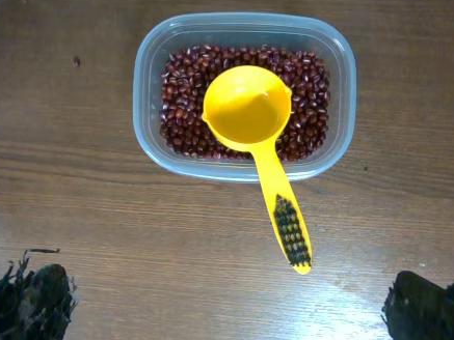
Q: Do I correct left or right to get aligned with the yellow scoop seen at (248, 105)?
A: right
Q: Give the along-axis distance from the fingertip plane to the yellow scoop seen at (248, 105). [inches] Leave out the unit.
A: 7.2
